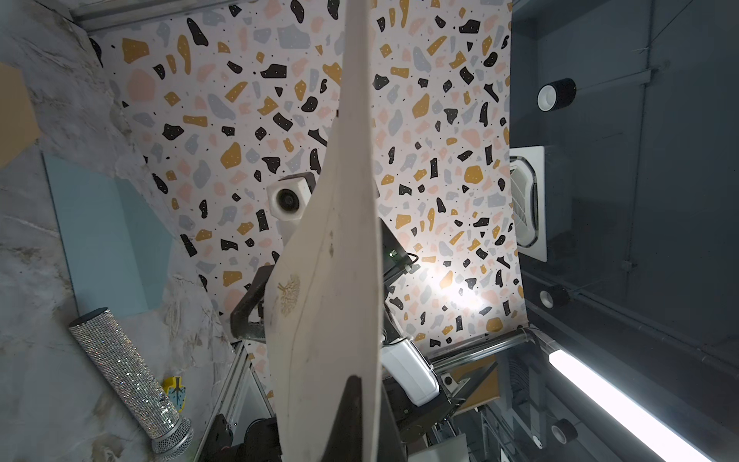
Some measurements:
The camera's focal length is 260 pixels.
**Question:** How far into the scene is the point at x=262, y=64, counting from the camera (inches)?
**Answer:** It's about 22.8 in away.

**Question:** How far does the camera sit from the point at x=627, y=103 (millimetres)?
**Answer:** Looks like 1834 mm.

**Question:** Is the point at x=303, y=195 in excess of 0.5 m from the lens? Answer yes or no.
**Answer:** No

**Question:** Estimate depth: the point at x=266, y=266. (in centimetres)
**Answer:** Depth: 23.4 cm.

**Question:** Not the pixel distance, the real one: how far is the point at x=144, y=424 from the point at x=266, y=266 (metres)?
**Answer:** Roughly 0.327 m.

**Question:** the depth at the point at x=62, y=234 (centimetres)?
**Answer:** Somewhere near 33.0 cm.

